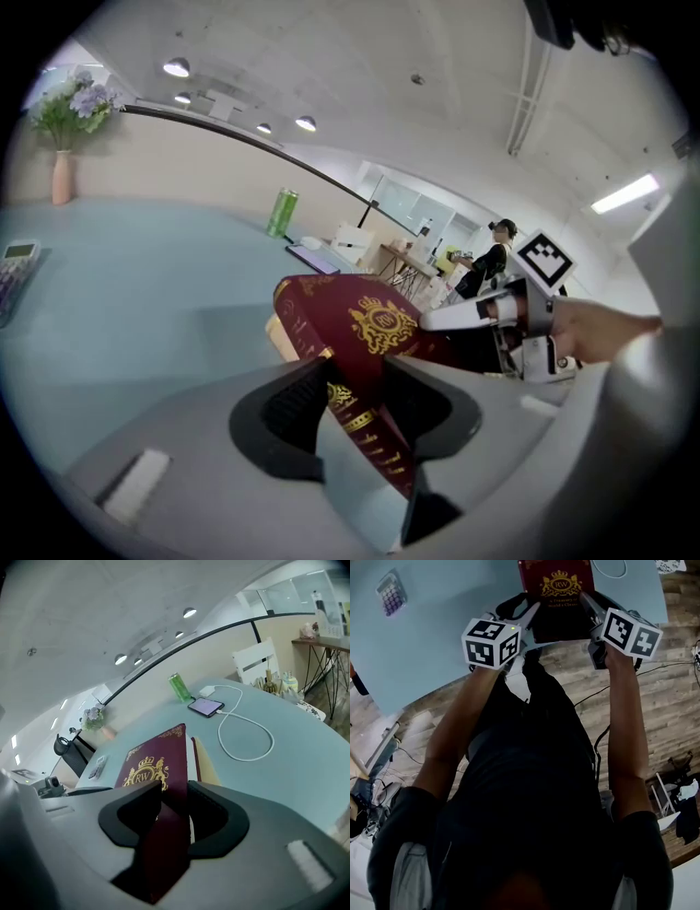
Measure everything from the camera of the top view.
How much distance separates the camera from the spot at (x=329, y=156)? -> approximately 4143 mm
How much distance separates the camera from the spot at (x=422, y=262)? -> approximately 1962 mm
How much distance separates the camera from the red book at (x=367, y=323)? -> approximately 141 mm
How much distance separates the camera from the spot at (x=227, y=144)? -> approximately 358 mm
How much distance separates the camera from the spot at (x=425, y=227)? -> approximately 2956 mm
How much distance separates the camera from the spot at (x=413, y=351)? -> approximately 142 mm
